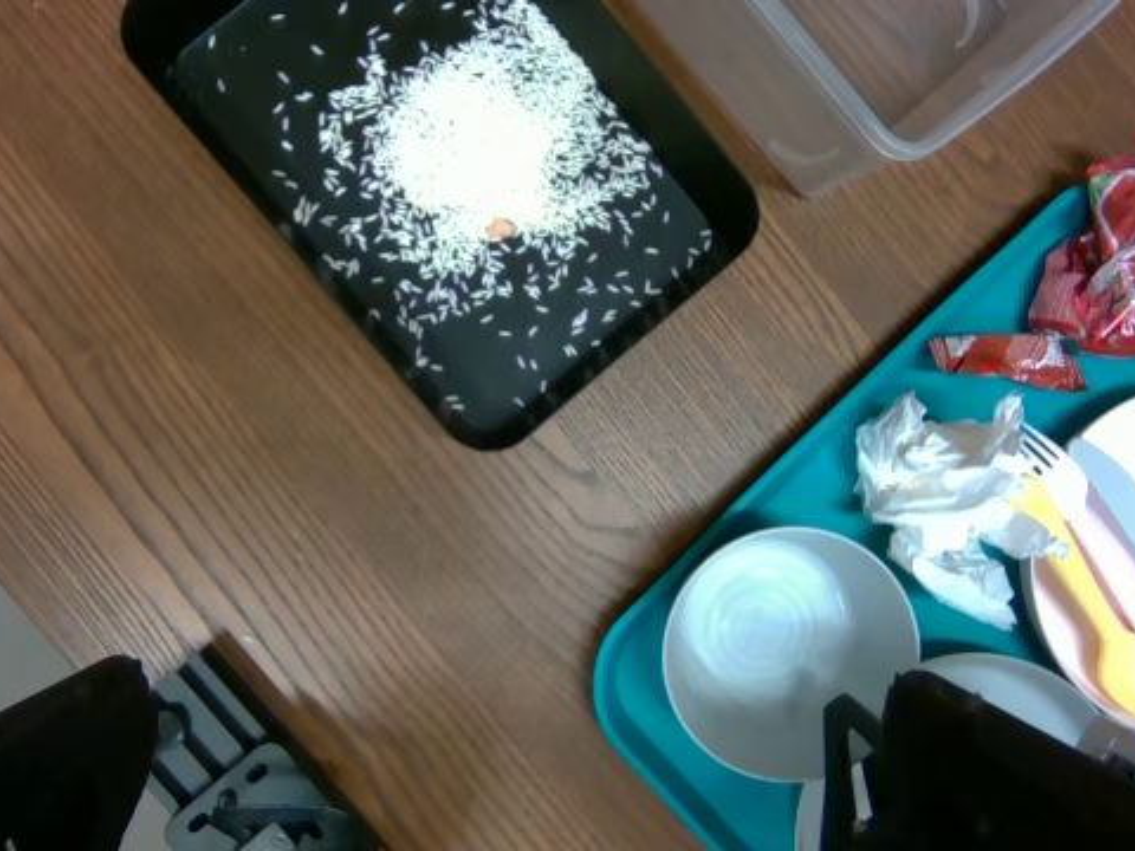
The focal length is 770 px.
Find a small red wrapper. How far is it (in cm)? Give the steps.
Position in the image: (1025, 358)
Edge pixels: (931, 351), (1080, 364)
Size in the image = √((1080 − 931)² + (364 − 351)²) = 150 px
Actual size ≈ 8.1 cm
Depth = focal length × actual size ÷ size in the image = 770 × 8.1 ÷ 150 = 41.6 cm
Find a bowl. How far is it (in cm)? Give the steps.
Position in the image: (793, 625)
Edge pixels: (698, 745), (865, 549)
Size in the image = √((865 − 698)² + (745 − 549)²) = 257 px
Actual size ≈ 12.5 cm
Depth = focal length × actual size ÷ size in the image = 770 × 12.5 ÷ 257 = 37.5 cm
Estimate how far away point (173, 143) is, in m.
0.383
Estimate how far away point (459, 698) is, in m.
0.393
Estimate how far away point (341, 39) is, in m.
0.386
